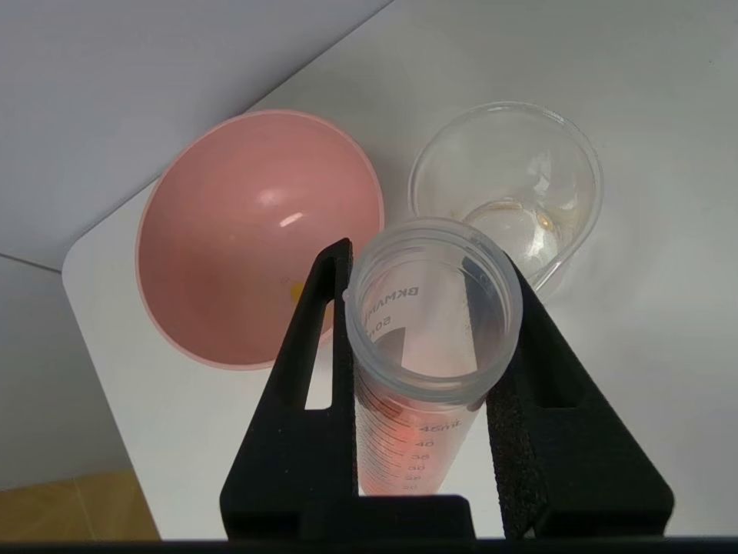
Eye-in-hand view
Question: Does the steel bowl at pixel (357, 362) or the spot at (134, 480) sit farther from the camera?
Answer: No steel bowl in view.

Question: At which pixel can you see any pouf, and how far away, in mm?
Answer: Pouf not found.

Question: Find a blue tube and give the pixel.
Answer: No blue tube visible.

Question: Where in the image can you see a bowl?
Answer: (245, 231)

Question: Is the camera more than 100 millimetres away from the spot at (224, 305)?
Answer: Yes.

